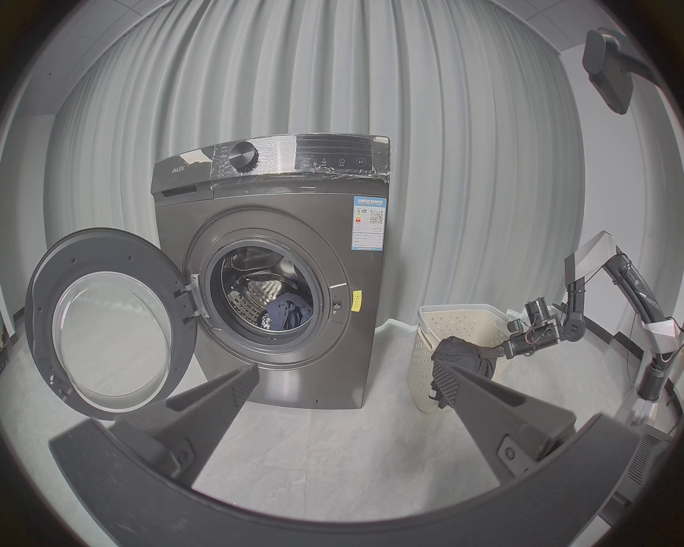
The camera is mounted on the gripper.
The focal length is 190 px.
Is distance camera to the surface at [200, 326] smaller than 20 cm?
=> Nope
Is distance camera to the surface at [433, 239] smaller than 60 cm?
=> Nope
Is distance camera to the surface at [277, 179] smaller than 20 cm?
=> Nope
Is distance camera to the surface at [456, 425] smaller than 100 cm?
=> Yep
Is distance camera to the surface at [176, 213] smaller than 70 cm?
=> Yep
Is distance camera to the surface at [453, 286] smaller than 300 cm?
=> Yep
